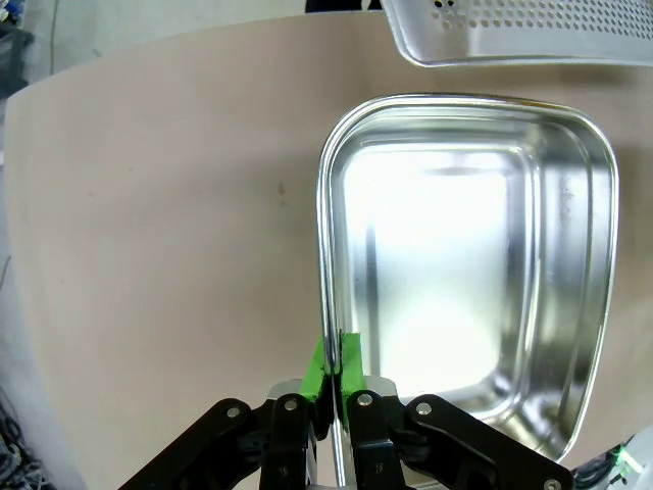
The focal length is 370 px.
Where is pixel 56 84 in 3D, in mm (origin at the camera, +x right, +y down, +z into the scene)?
(-295, -181, 298)

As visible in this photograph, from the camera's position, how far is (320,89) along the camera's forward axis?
1.053 ft

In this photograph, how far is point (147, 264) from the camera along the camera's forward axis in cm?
32.3

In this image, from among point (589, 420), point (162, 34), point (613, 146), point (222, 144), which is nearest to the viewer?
point (222, 144)

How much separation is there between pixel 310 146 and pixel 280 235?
0.09 m

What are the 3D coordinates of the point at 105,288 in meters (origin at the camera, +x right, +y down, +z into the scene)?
(-0.219, 0.038, 0.322)

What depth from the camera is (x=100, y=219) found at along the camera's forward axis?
31.6 centimetres

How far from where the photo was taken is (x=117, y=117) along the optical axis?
308 millimetres

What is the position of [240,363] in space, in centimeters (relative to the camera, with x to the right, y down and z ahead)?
(-8.3, 10.9, 33.7)

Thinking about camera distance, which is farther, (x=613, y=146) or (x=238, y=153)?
(x=613, y=146)

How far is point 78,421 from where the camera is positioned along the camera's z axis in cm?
33.0

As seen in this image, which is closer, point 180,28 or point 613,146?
point 613,146

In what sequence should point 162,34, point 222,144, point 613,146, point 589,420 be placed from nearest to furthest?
1. point 222,144
2. point 613,146
3. point 589,420
4. point 162,34

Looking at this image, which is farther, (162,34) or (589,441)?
(162,34)

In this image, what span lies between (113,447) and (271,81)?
0.43m

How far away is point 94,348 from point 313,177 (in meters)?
0.29

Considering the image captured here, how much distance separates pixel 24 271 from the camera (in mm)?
312

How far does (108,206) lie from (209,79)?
6.15 inches

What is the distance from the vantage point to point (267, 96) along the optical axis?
31.8cm

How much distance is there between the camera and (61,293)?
31.8 centimetres

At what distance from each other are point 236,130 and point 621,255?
1.540 feet

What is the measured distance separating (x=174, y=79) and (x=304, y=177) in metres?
0.16

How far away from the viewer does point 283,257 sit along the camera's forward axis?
1.087 ft
